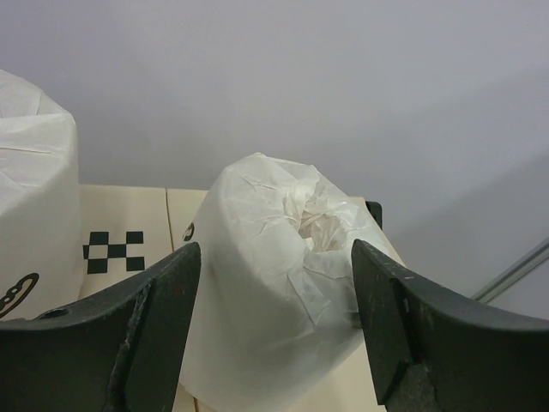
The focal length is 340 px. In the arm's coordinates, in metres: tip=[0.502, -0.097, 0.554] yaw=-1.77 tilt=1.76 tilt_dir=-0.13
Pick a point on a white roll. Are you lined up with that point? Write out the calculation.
White roll: at (40, 244)
Where the gripper would land if lowered vertically: (275, 249)
Offset right in the image ≈ -0.096 m
Offset up in the image ≈ -0.005 m
Image right, in the arm's axes = (cos(yaw), sin(yaw)) = (cos(-1.77), sin(-1.77)) = (-0.198, -0.980)
Image up, in the arm's axes = (-sin(yaw), cos(yaw)) = (0.980, -0.198)
Move = offset right × image right + offset up × image up = -0.096 × (-0.198, -0.980) + (-0.005) × (0.980, -0.198) = (0.014, 0.095) m
New position = tip + move = (0.502, -0.097) + (0.014, 0.095) = (0.516, -0.002) m
Distance to move = √(0.014² + 0.095²) = 0.096 m
Lined up (within 0.02 m)? 0.096 ≥ 0.02, so no
